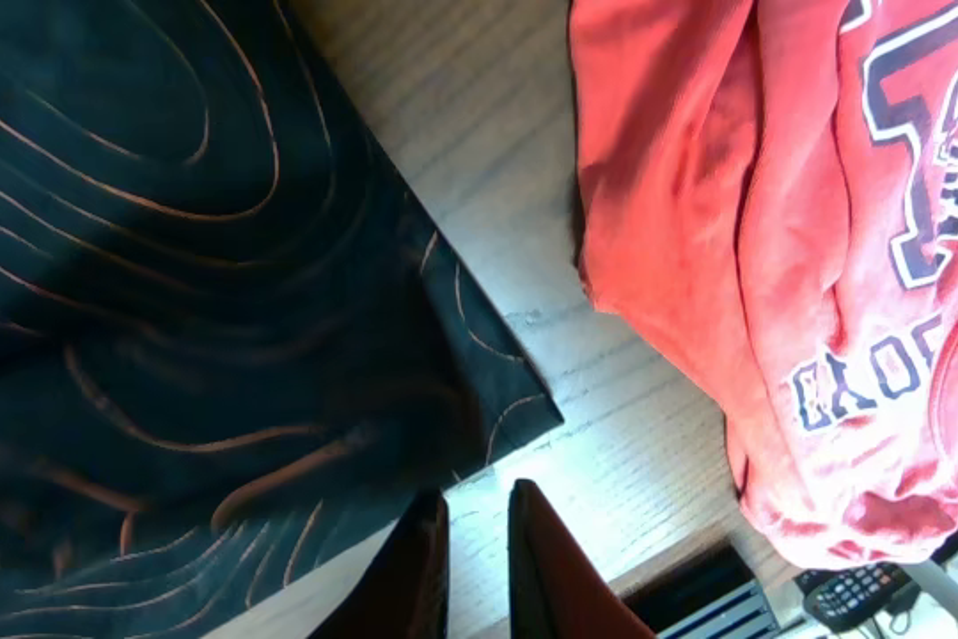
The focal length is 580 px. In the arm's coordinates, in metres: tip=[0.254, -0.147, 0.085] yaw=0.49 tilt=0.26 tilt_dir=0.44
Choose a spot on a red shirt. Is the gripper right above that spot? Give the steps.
Red shirt: at (811, 142)
Spot straight below the gripper: (395, 297)
Gap right in the picture ≈ 0.120 m
Gap up in the picture ≈ 0.047 m
Picture right, in the arm's axes = (cos(yaw), sin(yaw)) = (cos(0.49), sin(0.49)) = (0.882, 0.471)
Picture up, in the arm's axes = (-sin(yaw), cos(yaw)) = (-0.471, 0.882)
Move = gap right × picture right + gap up × picture up = 0.120 × (0.882, 0.471) + 0.047 × (-0.471, 0.882) = (0.084, 0.098) m
New position = tip + move = (0.254, -0.147) + (0.084, 0.098) = (0.338, -0.049) m
Length of the move = √(0.084² + 0.098²) = 0.129 m
Lined up (within 0.02 m)? 0.129 ≥ 0.02, so no
